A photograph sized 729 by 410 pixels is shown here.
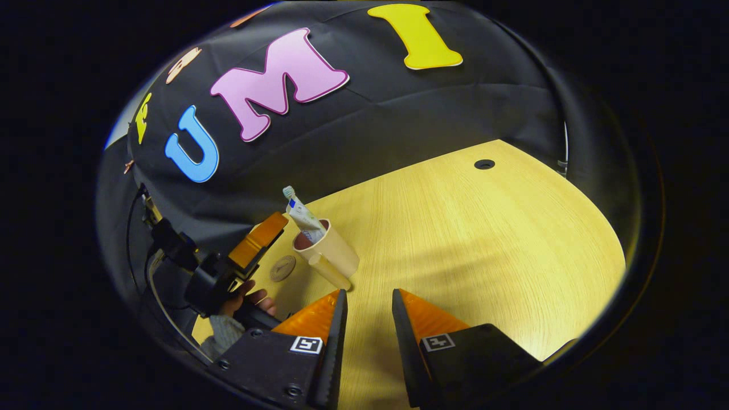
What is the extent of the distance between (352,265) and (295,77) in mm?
504

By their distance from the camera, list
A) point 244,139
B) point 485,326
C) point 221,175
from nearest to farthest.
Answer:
point 485,326 → point 244,139 → point 221,175

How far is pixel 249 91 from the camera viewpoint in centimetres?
32.4

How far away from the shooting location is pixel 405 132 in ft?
1.460

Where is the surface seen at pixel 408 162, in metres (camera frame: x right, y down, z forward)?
(0.128, -0.160, 0.522)

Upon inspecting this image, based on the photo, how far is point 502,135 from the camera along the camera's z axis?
404 mm

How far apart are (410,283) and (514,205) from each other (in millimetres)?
222

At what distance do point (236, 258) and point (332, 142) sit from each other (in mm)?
415

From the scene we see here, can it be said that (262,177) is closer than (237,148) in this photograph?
No

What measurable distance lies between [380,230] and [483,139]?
434mm

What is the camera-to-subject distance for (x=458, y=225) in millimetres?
269

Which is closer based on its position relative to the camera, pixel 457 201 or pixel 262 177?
pixel 457 201

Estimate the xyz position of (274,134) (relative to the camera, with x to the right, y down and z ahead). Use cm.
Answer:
(-26.3, -24.7, 43.9)

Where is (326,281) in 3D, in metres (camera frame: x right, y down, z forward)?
(-0.072, 0.148, 0.307)

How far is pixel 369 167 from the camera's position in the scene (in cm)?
54.1

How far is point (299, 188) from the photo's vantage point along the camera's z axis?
614 millimetres

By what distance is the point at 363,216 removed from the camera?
42.9 cm

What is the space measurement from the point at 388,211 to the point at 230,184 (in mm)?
617

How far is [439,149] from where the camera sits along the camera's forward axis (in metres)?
0.476

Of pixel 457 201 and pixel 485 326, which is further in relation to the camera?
pixel 457 201

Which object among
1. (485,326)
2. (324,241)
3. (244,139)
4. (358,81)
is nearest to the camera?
(485,326)

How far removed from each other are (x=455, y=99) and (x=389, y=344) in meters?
0.582

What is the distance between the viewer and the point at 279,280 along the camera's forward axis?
1.225 ft
